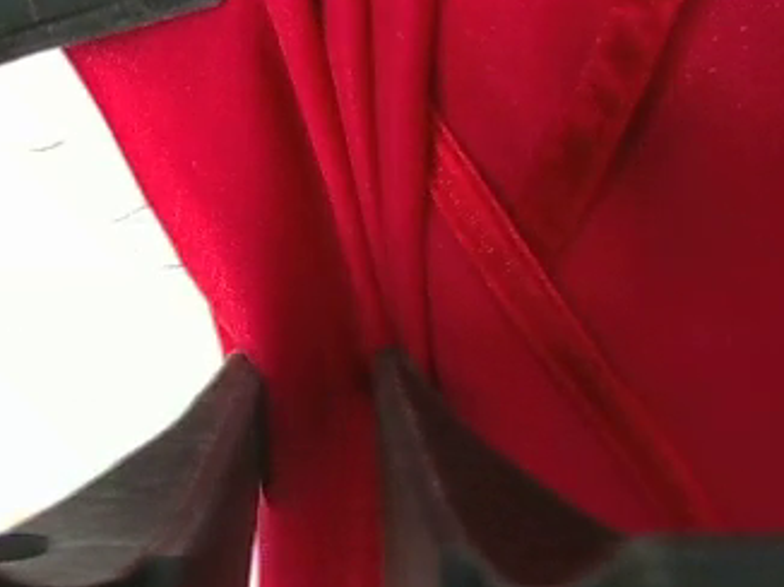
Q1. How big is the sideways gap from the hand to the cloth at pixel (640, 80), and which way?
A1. Right 3.8 centimeters.

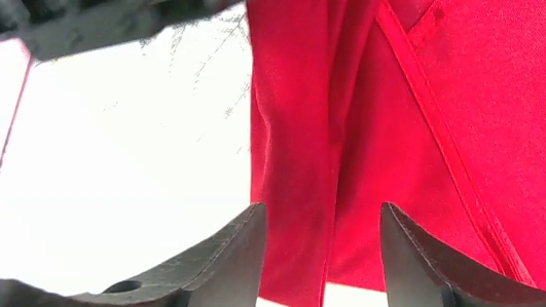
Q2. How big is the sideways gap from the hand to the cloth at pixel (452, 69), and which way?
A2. Right 5.6 centimeters.

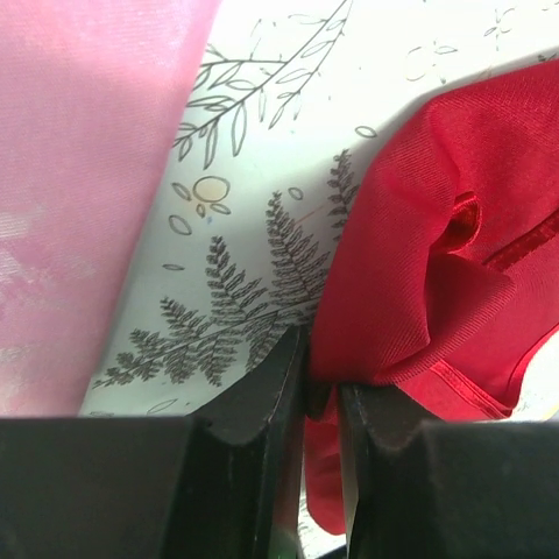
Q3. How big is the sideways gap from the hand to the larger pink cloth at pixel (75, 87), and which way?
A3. Left 3.6 centimeters.

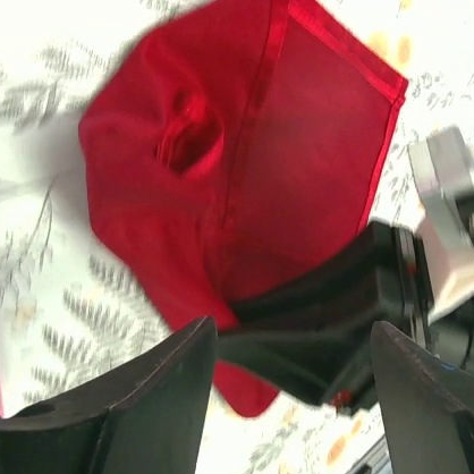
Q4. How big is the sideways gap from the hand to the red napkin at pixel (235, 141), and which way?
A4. Left 3.3 centimeters.

